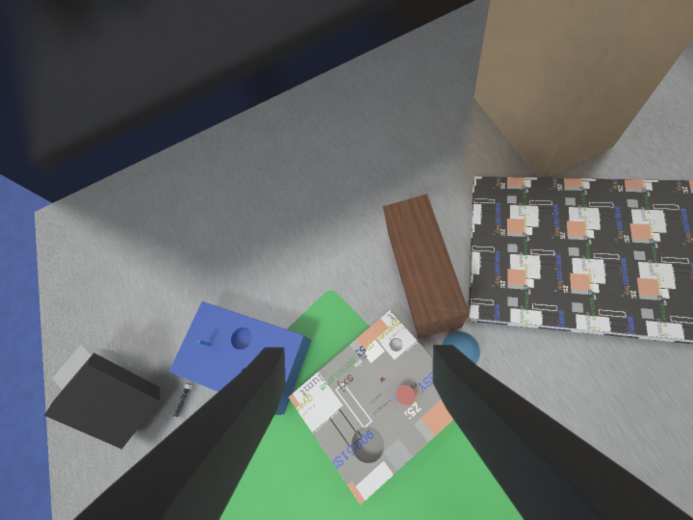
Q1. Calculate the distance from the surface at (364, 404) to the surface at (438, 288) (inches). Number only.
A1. 5.3

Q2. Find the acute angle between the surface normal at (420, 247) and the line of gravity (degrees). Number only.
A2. 0

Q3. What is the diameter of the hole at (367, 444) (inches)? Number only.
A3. 1.2

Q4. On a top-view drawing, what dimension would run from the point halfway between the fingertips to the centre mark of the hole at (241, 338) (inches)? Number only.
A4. 6.9

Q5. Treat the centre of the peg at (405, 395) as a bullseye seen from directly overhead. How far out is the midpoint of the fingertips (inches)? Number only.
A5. 0.2

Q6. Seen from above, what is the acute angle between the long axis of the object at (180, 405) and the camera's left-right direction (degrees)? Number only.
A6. 73

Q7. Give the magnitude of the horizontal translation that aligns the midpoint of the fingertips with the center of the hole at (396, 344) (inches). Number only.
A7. 1.9

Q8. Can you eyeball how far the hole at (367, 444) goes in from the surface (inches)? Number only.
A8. 0.5

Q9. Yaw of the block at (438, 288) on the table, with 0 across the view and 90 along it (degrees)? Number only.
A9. 78

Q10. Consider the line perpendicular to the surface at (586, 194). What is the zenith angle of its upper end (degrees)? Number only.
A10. 0

